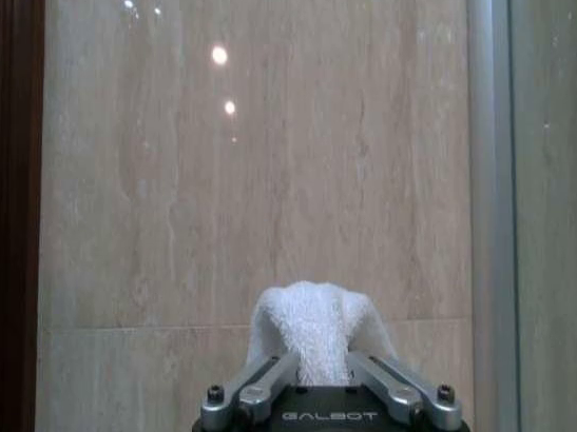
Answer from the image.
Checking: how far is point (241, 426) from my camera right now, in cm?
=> about 13 centimeters
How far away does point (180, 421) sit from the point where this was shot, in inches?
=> about 14 inches
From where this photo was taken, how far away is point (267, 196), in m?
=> about 0.40 meters
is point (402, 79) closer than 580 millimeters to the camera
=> yes
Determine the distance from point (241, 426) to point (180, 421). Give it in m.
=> about 0.28 meters
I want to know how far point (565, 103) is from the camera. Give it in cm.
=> about 45 centimeters
